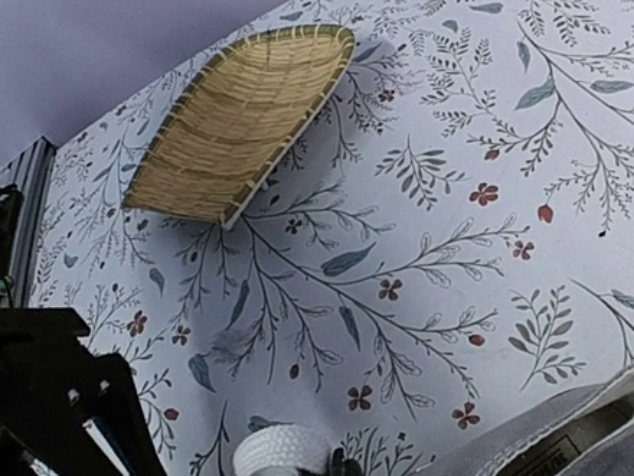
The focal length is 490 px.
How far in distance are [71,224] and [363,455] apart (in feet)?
1.235

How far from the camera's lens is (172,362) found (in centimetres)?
30.0

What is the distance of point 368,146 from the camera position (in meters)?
0.339

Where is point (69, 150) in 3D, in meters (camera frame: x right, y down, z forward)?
(-0.313, -0.109, 0.562)

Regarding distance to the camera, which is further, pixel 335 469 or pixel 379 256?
pixel 379 256

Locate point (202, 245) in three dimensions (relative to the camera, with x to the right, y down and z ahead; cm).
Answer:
(-8.3, 0.6, 35.0)

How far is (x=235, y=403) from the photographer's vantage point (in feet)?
0.869

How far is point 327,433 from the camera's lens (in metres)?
0.234

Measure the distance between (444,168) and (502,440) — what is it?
18.9cm

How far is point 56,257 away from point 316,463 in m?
0.424

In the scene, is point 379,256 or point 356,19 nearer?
point 379,256

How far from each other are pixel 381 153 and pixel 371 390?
0.163 metres

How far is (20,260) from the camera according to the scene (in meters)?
0.456

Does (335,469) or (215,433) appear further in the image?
(215,433)

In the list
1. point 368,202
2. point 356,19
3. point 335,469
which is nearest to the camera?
point 335,469

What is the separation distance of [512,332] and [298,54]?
306 mm

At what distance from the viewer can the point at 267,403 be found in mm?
257

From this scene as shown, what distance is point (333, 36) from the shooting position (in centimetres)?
38.5

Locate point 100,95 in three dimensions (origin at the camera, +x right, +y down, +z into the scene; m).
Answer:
(-0.308, -0.199, 0.630)

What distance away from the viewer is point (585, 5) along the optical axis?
33.4 cm

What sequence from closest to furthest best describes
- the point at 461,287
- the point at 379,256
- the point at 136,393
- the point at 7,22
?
the point at 136,393 → the point at 461,287 → the point at 379,256 → the point at 7,22

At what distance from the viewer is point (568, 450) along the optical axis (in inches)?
5.53

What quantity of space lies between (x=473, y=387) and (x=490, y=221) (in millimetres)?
95
